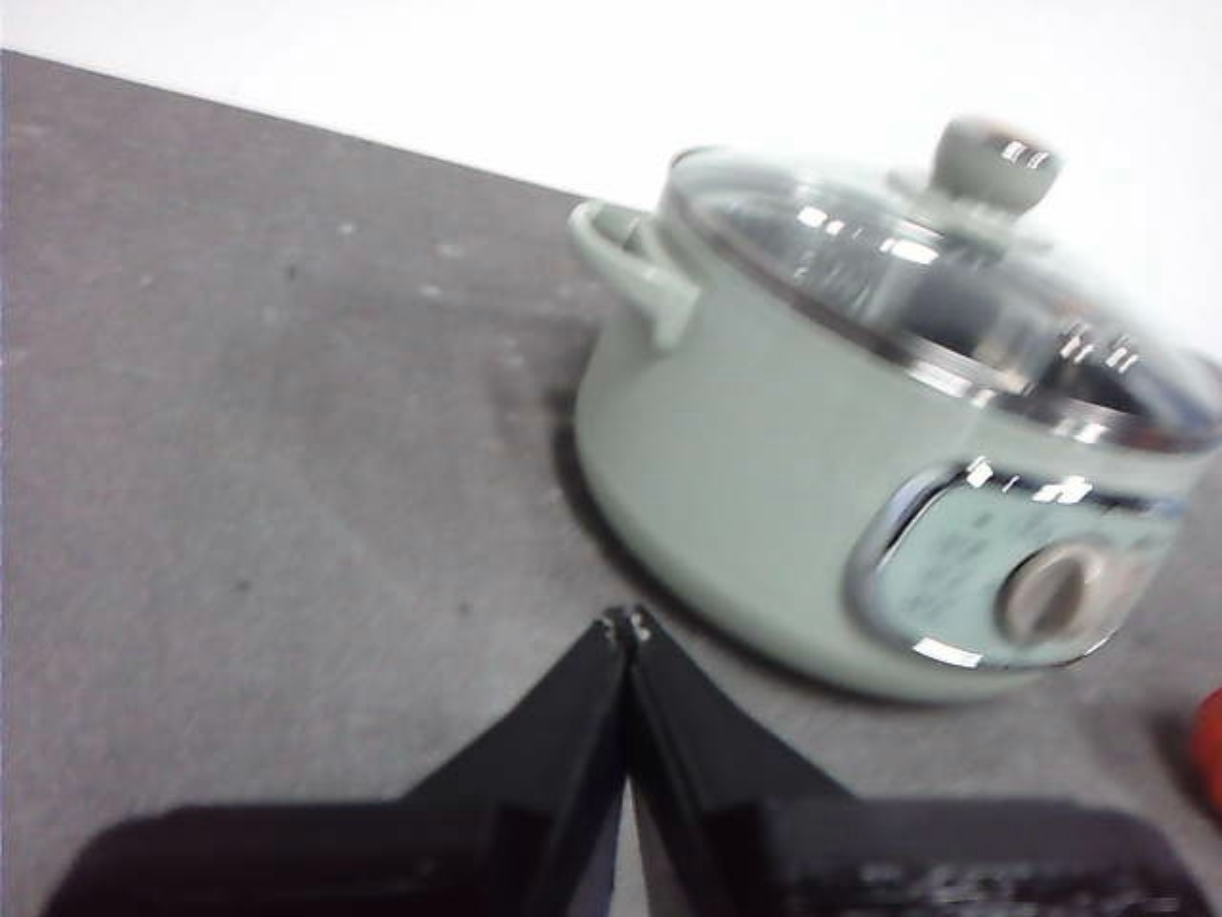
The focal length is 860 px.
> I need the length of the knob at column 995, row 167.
4.4 centimeters
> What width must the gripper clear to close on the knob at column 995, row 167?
2.8 centimeters
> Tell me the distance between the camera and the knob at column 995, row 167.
32.3 centimeters
